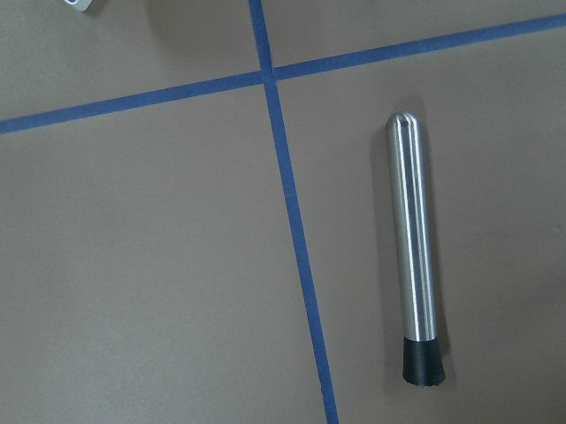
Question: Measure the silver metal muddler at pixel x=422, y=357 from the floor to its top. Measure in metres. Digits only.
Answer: 0.023

